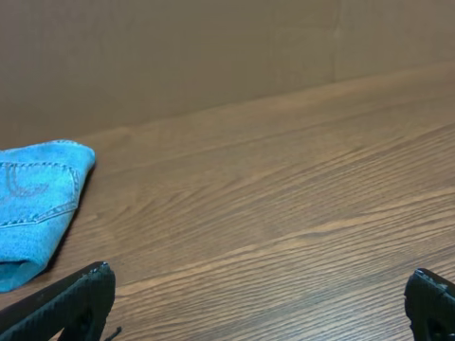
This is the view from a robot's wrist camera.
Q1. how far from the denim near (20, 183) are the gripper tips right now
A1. Roughly 0.391 m.

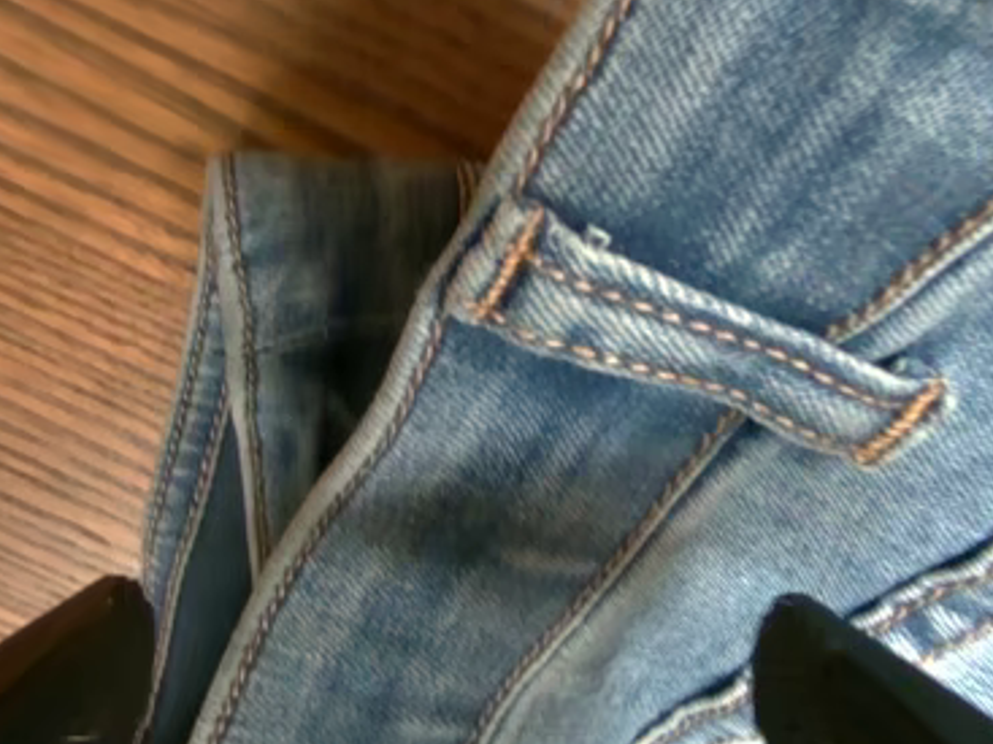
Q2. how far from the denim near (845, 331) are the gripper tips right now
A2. Roughly 0.051 m.

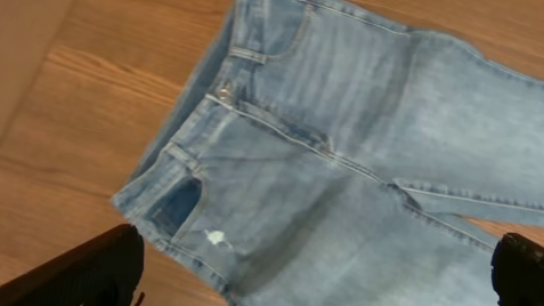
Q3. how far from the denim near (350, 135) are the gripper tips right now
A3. Roughly 0.413 m.

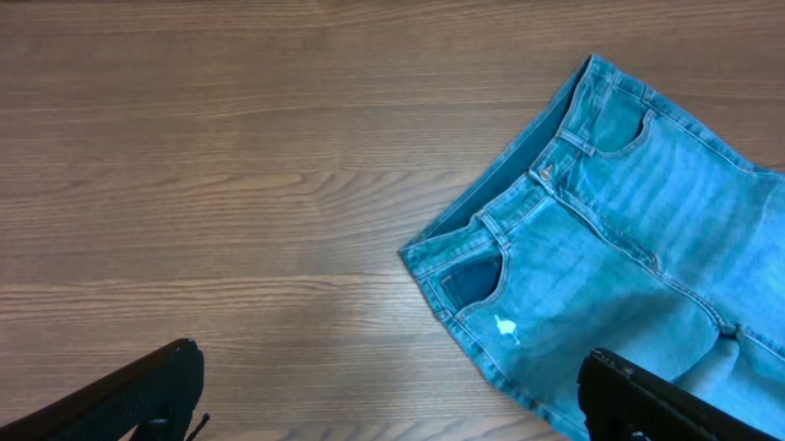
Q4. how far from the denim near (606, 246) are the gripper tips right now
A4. Roughly 0.436 m.

